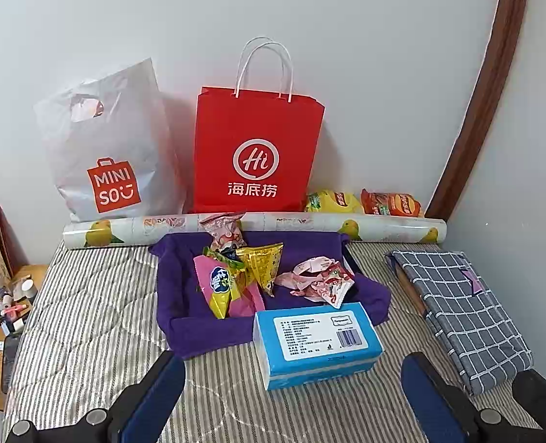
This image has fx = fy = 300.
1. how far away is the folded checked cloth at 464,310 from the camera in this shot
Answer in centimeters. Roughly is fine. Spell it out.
forty-seven centimetres
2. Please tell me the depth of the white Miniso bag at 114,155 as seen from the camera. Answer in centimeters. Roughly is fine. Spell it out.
forty-five centimetres
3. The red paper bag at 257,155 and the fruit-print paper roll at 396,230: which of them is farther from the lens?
the fruit-print paper roll
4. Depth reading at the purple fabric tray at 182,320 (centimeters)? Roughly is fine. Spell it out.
thirty-six centimetres
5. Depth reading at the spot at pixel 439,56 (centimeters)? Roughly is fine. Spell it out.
fifty-seven centimetres
